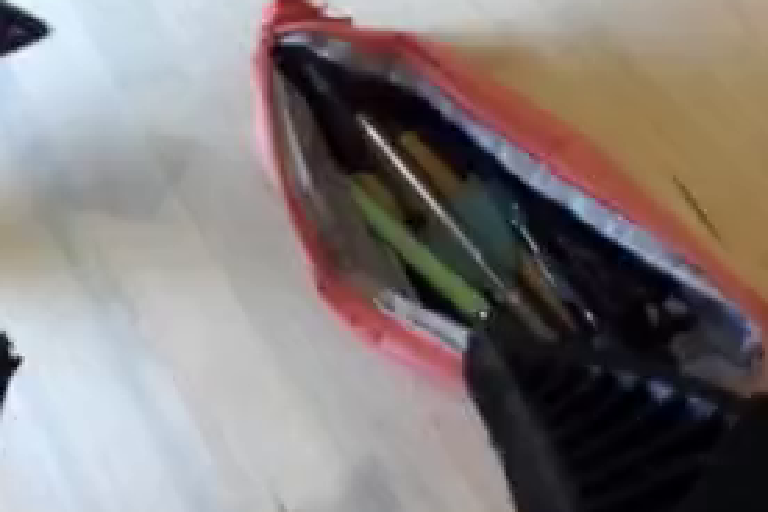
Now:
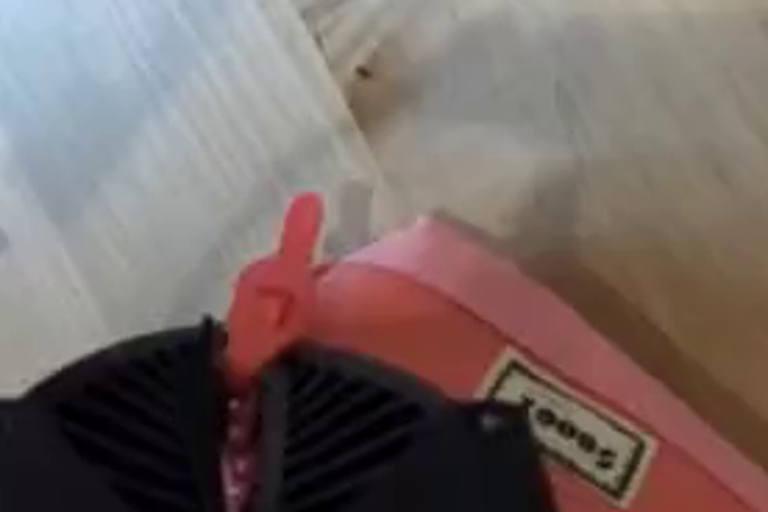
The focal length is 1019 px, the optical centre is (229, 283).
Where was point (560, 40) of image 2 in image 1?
out of view
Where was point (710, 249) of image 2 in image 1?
[480, 47]
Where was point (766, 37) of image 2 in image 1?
out of view
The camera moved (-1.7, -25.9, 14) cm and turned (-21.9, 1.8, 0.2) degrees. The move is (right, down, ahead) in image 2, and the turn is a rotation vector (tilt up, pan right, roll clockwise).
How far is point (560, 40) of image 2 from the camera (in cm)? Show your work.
In image 1: out of view, so can't triangulate
Depth ≈ 24.4 cm
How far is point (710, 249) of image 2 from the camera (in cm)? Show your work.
In image 1: (480, 47)
Lens distortion: small
With the camera's turn undone = (480, 47) rotated by (21.9, -1.8, -0.2) degrees = (488, -426)
Disparity in y = -426 − 249 = -675 px
Pixels from centre = -426 − 283 = -709 px
Depth = (focal length × move down − pixels from centre × move ahead) ÷ disparity = (1019 × (-25.9) − (-709) × 14) ÷ (-675) = (-26392.1 − (-9926)) ÷ (-675) = -16466.1 ÷ (-675) = 24.4 cm
